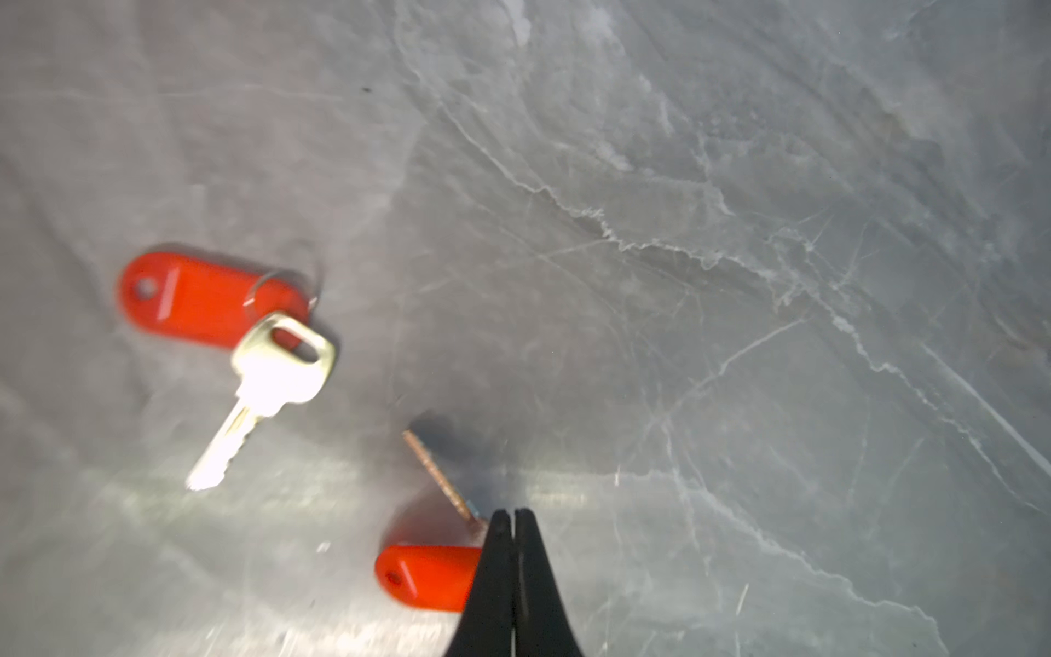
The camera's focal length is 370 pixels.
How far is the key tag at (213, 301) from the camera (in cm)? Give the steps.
True size ≈ 2.2 cm
Edges: (206, 343), (221, 264)
Size in pixels = √((221 − 206)² + (343 − 264)²) = 80 px
Distance = focal length × true size / size in pixels = 370 × 2.2 / 80 = 10.2 cm
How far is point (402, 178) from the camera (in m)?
0.119
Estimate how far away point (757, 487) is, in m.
0.144
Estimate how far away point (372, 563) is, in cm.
11.7
